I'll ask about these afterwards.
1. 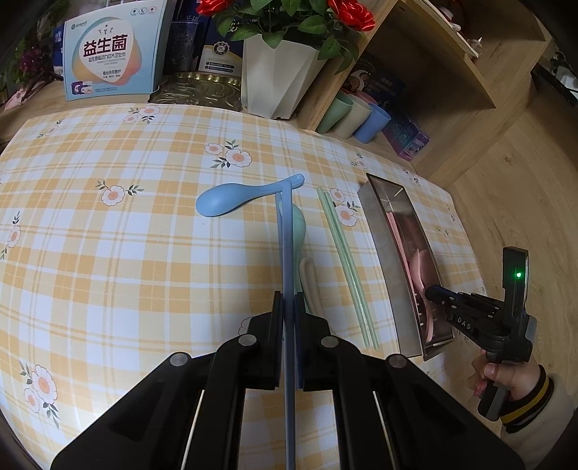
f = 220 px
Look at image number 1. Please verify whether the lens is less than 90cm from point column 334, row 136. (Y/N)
Y
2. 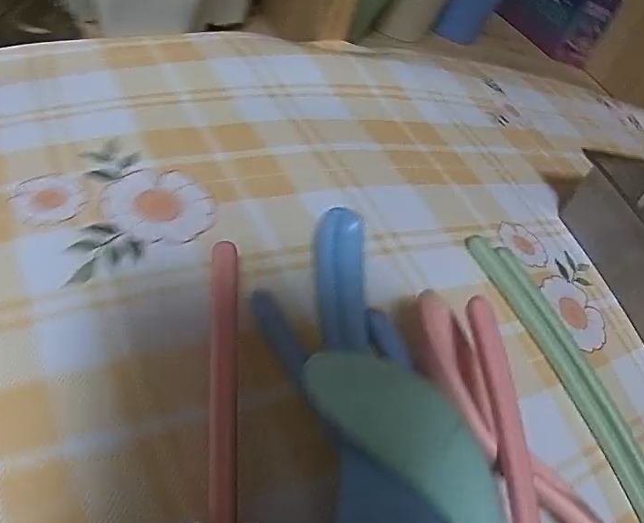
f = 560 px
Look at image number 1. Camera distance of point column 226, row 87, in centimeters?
It's roughly 44.6cm from the lens.
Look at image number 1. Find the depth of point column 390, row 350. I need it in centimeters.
Estimated at 23.1cm.
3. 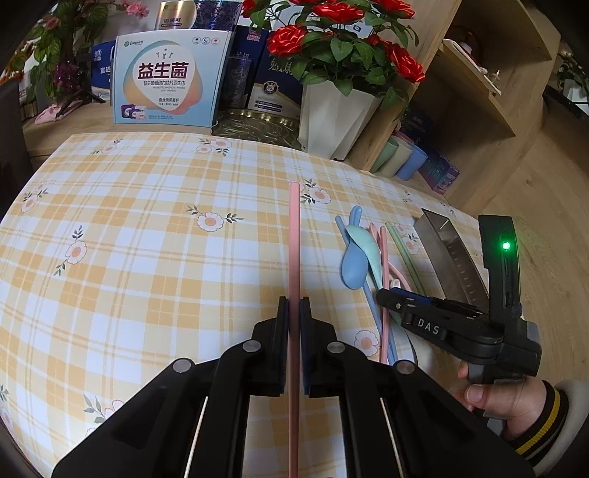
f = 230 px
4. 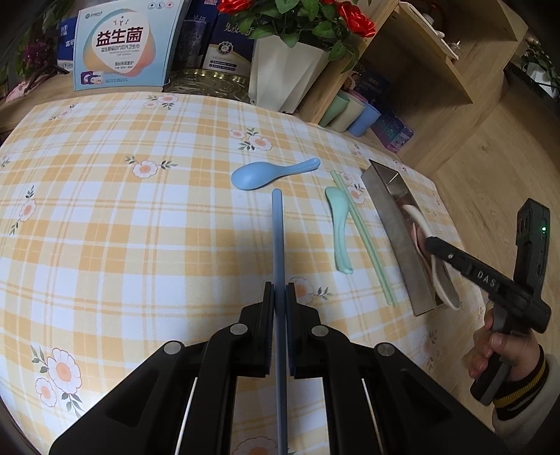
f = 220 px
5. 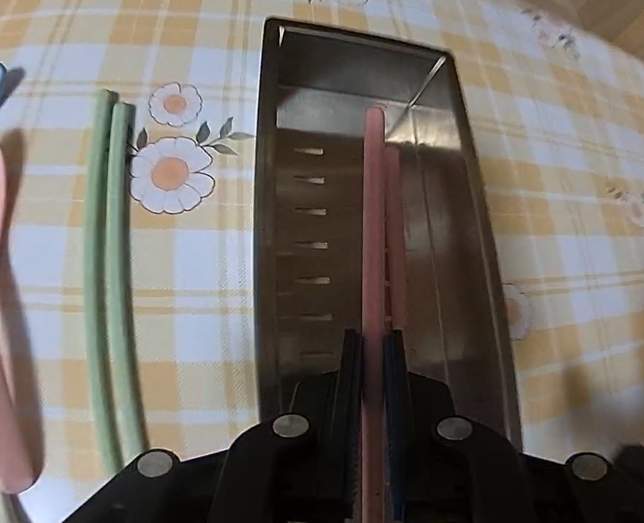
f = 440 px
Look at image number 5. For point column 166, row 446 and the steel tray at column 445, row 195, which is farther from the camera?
The steel tray at column 445, row 195 is deeper.
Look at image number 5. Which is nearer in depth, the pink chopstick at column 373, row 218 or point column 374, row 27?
The nearer one is the pink chopstick at column 373, row 218.
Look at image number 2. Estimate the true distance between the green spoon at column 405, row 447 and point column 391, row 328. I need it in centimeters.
That's roughly 5.6cm.
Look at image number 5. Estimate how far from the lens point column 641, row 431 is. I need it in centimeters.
About 21.3cm from the camera.
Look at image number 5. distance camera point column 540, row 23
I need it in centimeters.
Point column 540, row 23 sits about 31.4cm away.
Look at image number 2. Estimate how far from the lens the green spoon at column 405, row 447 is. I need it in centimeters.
Maybe 12.5cm.
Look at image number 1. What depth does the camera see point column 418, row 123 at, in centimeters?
Point column 418, row 123 sits about 58.3cm away.
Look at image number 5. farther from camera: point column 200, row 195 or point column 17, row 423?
Point column 200, row 195 is deeper.
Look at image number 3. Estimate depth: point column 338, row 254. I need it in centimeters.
It's 27.9cm away.
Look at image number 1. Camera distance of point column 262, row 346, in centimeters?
That's 7.9cm.
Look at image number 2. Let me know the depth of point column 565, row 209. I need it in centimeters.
It's 27.4cm away.
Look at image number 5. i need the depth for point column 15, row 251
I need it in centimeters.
It's about 15.5cm away.
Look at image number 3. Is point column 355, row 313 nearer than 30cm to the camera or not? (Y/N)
Y
